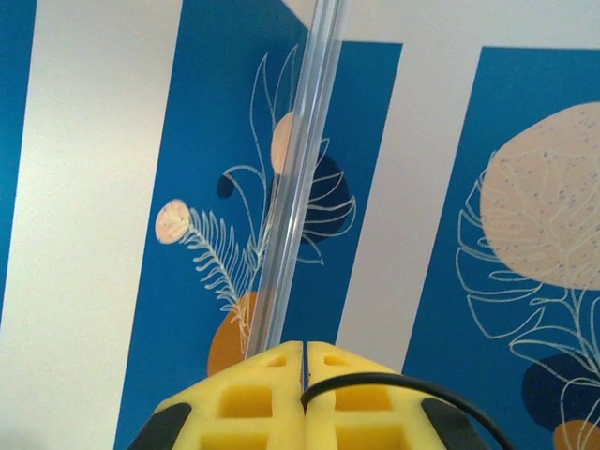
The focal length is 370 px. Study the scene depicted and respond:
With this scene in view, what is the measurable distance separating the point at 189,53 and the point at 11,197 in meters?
0.215

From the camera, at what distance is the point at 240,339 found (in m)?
0.603

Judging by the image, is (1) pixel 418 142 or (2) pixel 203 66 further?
(1) pixel 418 142

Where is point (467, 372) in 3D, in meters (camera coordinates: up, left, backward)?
(-0.209, -0.236, -0.517)

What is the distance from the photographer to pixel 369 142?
57.2 centimetres

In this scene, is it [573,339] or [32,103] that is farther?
[573,339]

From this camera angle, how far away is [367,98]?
57.2cm

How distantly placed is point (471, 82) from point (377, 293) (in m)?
0.334

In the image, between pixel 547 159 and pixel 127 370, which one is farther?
pixel 547 159

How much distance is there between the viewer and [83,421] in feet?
1.188

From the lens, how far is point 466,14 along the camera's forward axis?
51.1 centimetres

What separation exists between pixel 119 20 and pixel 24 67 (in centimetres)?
9.0

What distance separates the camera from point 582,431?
459 mm

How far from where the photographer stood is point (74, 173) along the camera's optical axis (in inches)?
11.79

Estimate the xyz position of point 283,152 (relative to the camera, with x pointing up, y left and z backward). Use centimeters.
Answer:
(11.5, 2.7, -59.1)

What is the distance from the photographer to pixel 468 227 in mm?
514

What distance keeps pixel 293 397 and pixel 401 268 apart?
51.4cm
